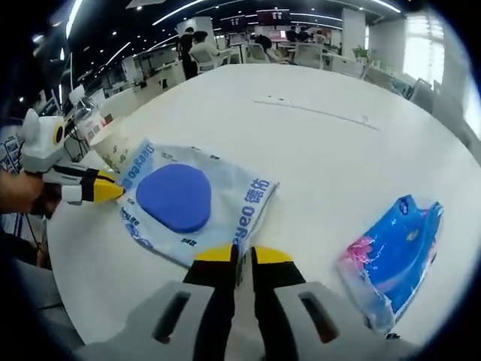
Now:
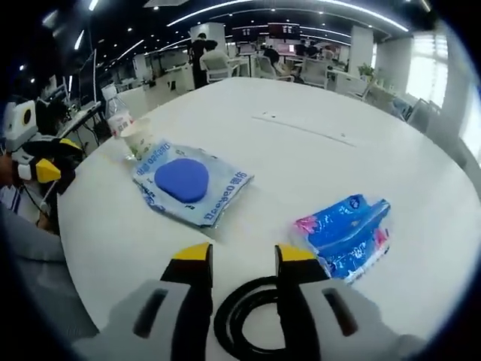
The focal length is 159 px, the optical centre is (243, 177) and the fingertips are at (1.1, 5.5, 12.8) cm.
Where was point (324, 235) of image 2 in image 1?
[383, 264]
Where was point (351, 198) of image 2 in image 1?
[400, 202]
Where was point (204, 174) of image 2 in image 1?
[203, 187]
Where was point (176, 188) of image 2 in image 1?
[167, 210]
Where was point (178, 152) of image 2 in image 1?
[165, 156]
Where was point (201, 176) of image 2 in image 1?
[200, 189]
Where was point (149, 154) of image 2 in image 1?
[129, 165]
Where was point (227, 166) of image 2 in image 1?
[235, 170]
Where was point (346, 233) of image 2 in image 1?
[409, 255]
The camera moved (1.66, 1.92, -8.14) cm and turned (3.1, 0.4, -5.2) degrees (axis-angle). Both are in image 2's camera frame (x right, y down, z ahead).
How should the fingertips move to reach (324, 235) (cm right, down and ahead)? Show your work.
Match in image 1: (383, 264)
Lens distortion: too large to triangulate
Depth by eye ~ 15.7 cm
Right of the camera ~ 9.3 cm
Down from the camera ~ 6.8 cm
From the fingertips = (right, down, depth) - fingertips = (9.3, 6.8, 15.7) - (1.1, 5.5, 12.8) = (8.2, 1.3, 2.9) cm
Between the fingers? no
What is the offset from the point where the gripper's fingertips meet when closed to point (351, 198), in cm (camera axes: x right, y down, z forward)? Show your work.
Match in image 1: (400, 202)
Lens distortion: too large to triangulate
Depth by eye ~ 19.2 cm
Right of the camera ~ 15.8 cm
Down from the camera ~ 3.2 cm
From the fingertips = (right, down, depth) - fingertips = (15.8, 3.2, 19.2) - (1.1, 5.5, 12.8) = (14.7, -2.3, 6.4) cm
Between the fingers? no
